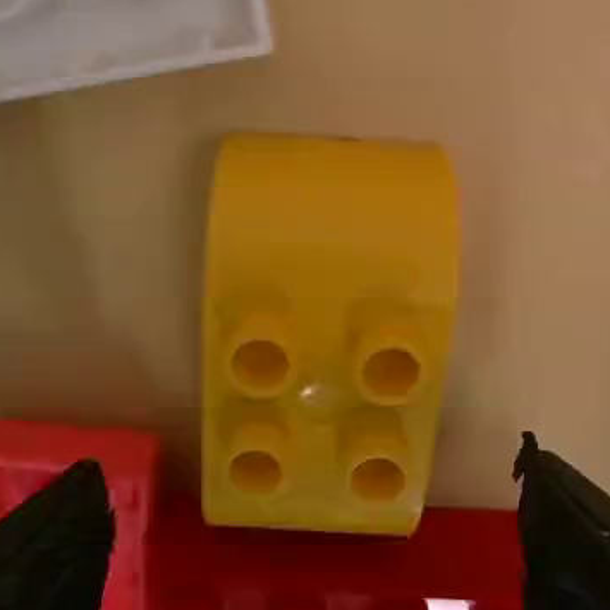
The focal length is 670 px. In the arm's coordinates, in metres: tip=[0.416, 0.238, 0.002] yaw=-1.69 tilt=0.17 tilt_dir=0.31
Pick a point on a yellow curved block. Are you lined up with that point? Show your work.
Yellow curved block: pixel (332, 234)
Spot straight below the gripper: (316, 485)
Error right in the picture ≈ 0.003 m
Error up in the picture ≈ 0.038 m
Picture right, in the arm's axes = (cos(yaw), sin(yaw)) = (cos(-1.69), sin(-1.69)) = (-0.119, -0.993)
Picture up, in the arm's axes = (-sin(yaw), cos(yaw)) = (0.993, -0.119)
Move = error right × picture right + error up × picture up = 0.003 × (-0.119, -0.993) + 0.038 × (0.993, -0.119) = (0.037, -0.008) m
Target = tip + move = (0.416, 0.238) + (0.037, -0.008) = (0.453, 0.230) m
Distance to move = √(0.037² + (-0.008)²) = 0.038 m
Lined up (within 0.02 m)? 0.038 ≥ 0.02, so no
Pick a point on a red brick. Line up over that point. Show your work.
Red brick: pixel (282, 571)
Spot straight below the gripper: (316, 485)
Error right in the picture ≈ -0.006 m
Error up in the picture ≈ -0.020 m
Picture right, in the arm's axes = (cos(yaw), sin(yaw)) = (cos(-1.69), sin(-1.69)) = (-0.119, -0.993)
Picture up, in the arm's axes = (-sin(yaw), cos(yaw)) = (0.993, -0.119)
Move = error right × picture right + error up × picture up = -0.006 × (-0.119, -0.993) + (-0.020) × (0.993, -0.119) = (-0.019, 0.008) m
Target = tip + move = (0.416, 0.238) + (-0.019, 0.008) = (0.397, 0.246) m
Distance to move = √((-0.019)² + 0.008²) = 0.021 m
Lined up before the move (within 0.02 m)? 0.021 ≥ 0.02, so no
